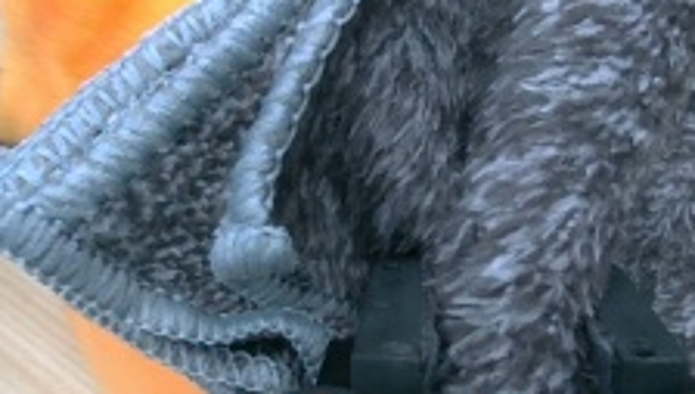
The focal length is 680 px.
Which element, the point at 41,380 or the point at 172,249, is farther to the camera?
the point at 41,380

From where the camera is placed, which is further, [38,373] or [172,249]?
[38,373]

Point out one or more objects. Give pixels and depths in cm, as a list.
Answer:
- towel [553, 88]: 8.9 cm

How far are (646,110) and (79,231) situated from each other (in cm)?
7.3

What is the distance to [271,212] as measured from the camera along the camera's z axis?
87mm

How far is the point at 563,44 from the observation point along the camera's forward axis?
91 mm

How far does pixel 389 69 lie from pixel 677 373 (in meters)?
0.054

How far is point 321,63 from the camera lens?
8.8 centimetres

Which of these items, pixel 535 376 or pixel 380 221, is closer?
pixel 535 376

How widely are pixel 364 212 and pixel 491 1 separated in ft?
0.121

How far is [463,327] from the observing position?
0.265 ft

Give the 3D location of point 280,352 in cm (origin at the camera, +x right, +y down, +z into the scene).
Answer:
(-0.9, 2.1, 9.3)

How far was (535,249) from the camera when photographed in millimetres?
81

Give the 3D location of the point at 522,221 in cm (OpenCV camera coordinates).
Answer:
(2.2, 0.3, 8.4)

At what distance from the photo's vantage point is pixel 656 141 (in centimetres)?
9.0

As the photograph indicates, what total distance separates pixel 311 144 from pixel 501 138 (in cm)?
2.5

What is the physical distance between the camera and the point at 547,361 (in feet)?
0.249

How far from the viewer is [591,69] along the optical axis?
89 mm
